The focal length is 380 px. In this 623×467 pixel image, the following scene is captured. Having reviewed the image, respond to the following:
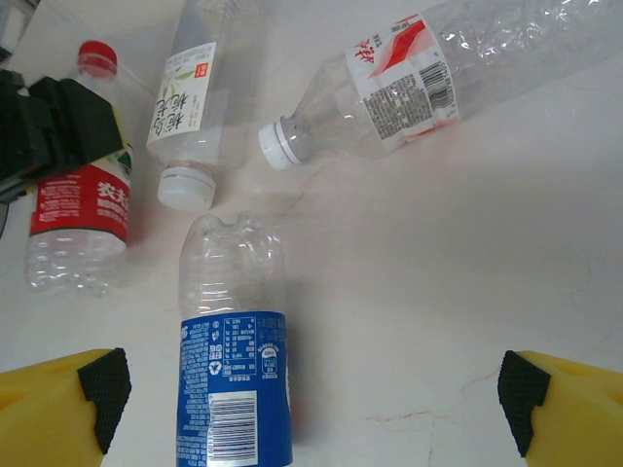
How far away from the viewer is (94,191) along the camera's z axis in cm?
27.3

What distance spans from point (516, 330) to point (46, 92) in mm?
315

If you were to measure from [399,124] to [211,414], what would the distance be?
0.603ft

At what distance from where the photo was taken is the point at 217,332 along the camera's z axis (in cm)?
20.3

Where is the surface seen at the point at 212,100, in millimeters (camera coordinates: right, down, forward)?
(-73, -100, 287)

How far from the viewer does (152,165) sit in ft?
1.166

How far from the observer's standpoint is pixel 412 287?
222 mm

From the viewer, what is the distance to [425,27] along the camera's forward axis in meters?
0.202

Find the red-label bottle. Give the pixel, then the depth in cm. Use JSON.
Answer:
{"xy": [79, 195], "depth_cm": 26.7}

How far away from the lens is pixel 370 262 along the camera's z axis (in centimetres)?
23.8

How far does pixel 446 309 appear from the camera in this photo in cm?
21.1

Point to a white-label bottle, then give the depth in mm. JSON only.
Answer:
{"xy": [196, 108], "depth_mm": 279}

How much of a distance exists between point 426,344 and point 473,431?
4.6 centimetres

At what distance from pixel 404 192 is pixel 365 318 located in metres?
0.083

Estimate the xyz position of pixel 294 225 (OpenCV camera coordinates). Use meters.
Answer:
(-0.011, -0.006, 0.270)

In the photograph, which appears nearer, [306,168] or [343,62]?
[343,62]

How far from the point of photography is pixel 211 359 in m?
0.198

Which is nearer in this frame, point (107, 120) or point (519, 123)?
point (519, 123)

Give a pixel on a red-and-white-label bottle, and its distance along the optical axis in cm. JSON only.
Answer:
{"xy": [409, 79], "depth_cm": 20.2}
